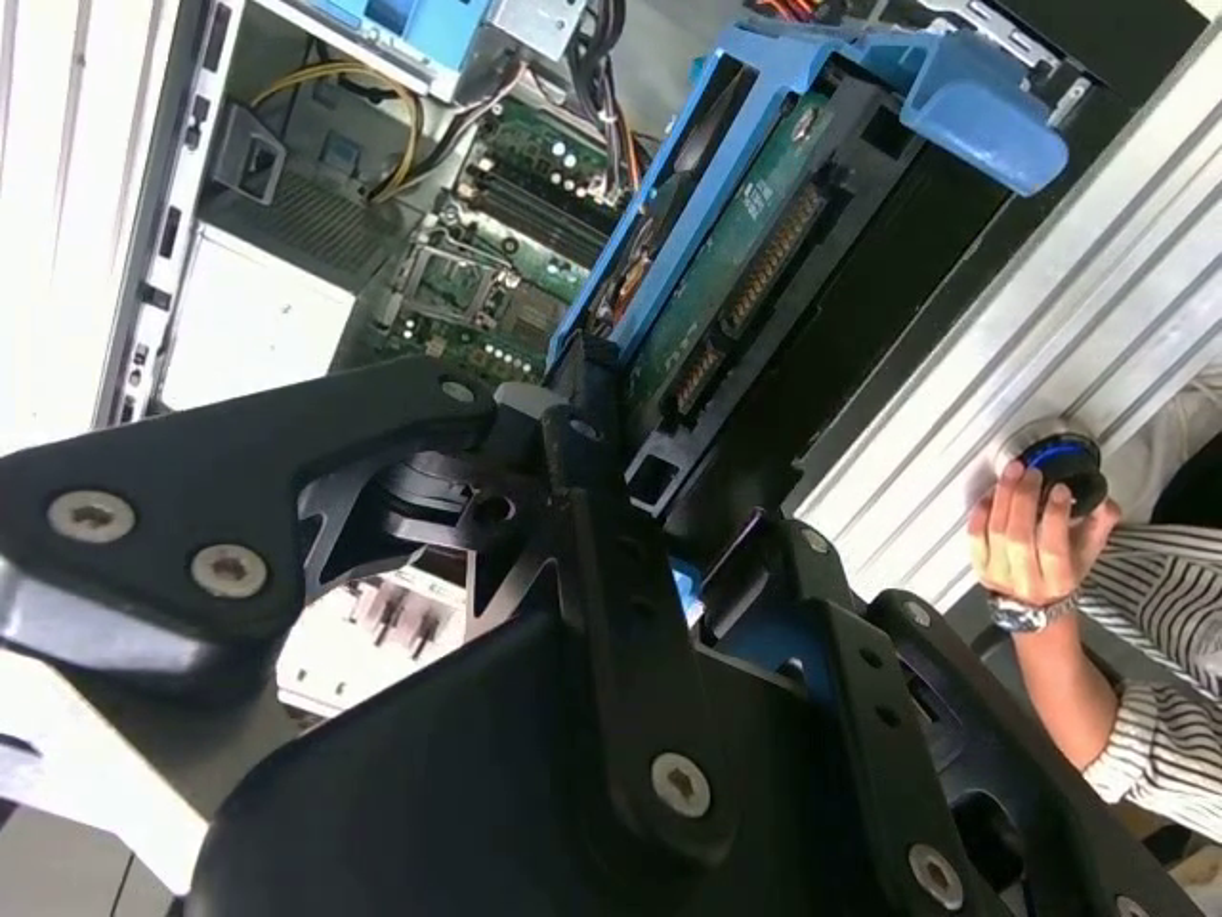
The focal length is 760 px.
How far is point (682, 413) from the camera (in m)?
0.13
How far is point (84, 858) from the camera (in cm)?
127.8
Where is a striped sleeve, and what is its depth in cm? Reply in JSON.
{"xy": [1159, 763], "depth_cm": 73.7}
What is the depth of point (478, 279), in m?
0.51
